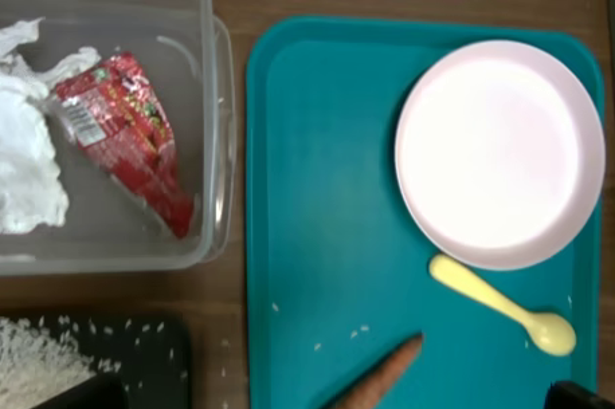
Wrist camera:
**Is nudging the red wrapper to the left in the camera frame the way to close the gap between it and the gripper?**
no

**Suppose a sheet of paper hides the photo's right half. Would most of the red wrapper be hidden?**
no

